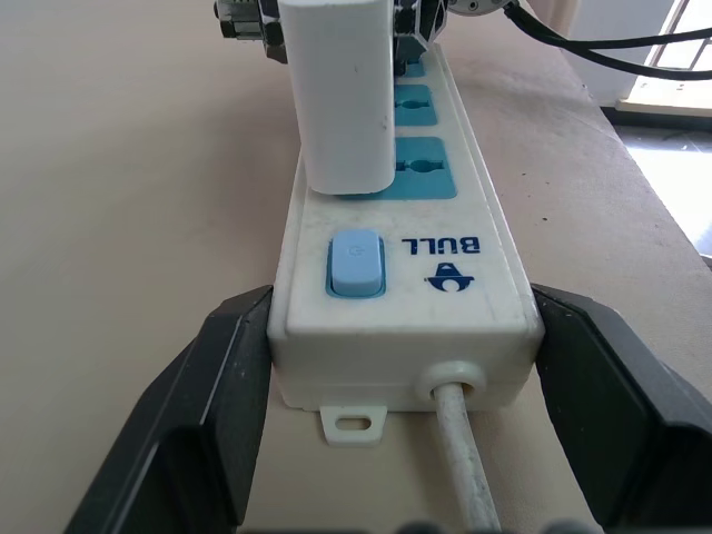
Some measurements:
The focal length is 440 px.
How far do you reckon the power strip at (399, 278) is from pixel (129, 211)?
About 4 inches.
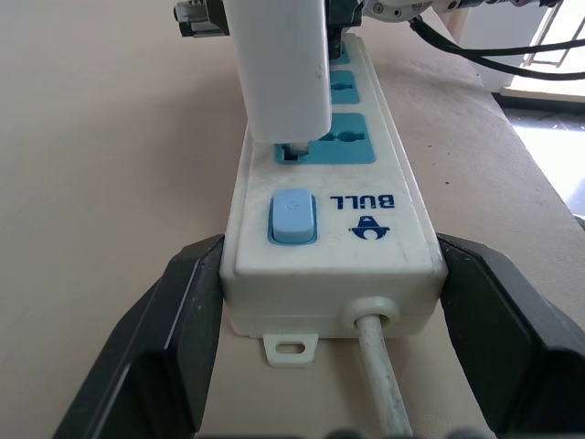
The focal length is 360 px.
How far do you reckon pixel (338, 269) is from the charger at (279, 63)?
About 2 inches.
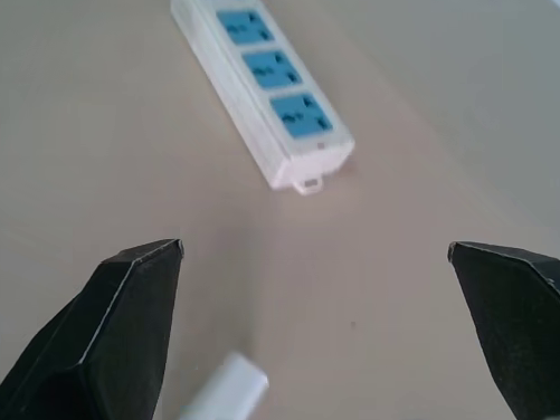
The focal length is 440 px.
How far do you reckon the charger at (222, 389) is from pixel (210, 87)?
About 8 inches.
